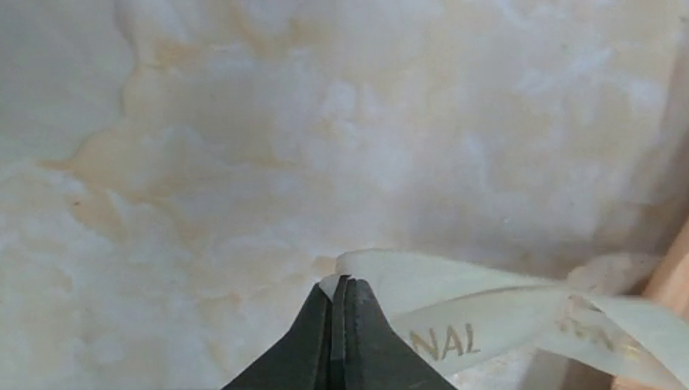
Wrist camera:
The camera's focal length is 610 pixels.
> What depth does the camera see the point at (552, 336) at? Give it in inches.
About 9.7 inches.
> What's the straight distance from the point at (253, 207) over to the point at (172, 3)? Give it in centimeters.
Looks like 9.1 centimeters.
